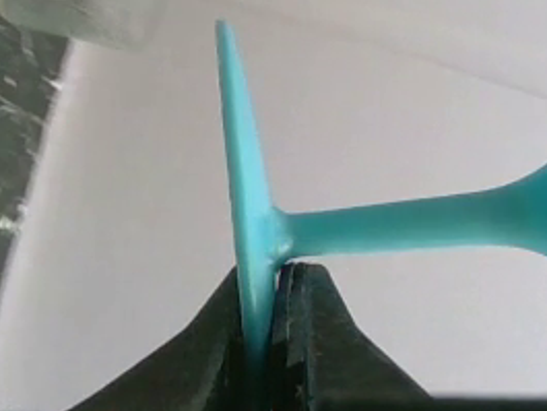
pixel 190,98 camera distance - 27 inches.
depth at pixel 168,391 - 3 inches.
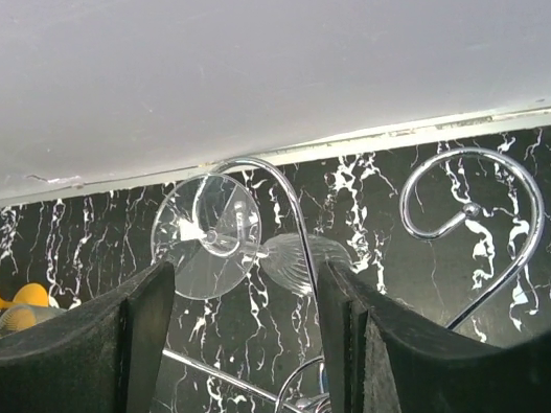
pixel 310,125 camera distance - 22 inches.
depth at pixel 550,113 - 20 inches.
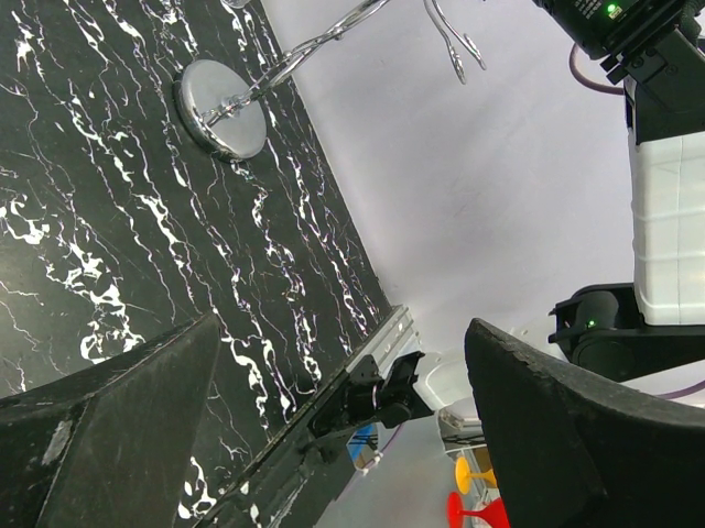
pixel 541,21 camera distance - 25 inches.
depth at pixel 473,69 - 27 inches.
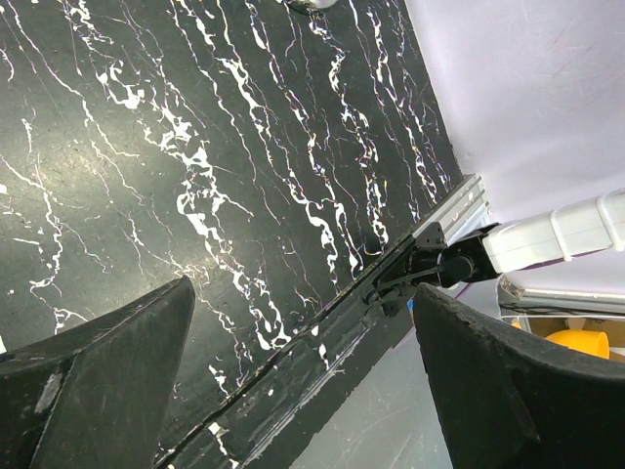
pixel 412,233 camera distance - 25 inches.
depth at pixel 58,147 - 13 inches.
